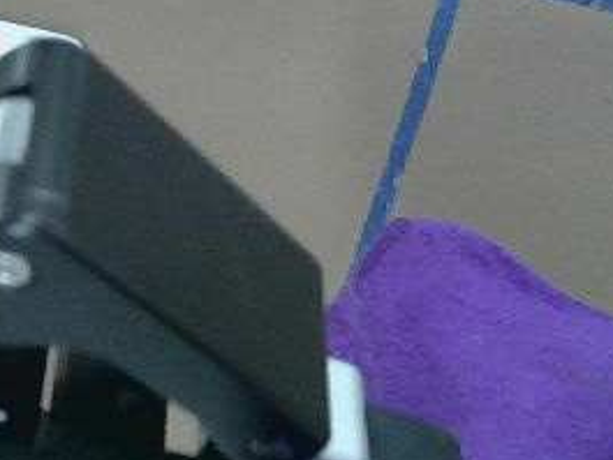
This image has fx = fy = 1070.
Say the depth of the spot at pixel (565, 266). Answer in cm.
Maybe 48cm.
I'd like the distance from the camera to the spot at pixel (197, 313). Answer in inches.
It's roughly 6in from the lens.
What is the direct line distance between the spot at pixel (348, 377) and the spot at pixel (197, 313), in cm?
I'd say 5cm.
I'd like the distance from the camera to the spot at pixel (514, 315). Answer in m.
I'd estimate 0.27m.
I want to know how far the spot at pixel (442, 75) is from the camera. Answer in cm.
Roughly 50cm.
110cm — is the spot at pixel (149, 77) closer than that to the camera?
Yes.
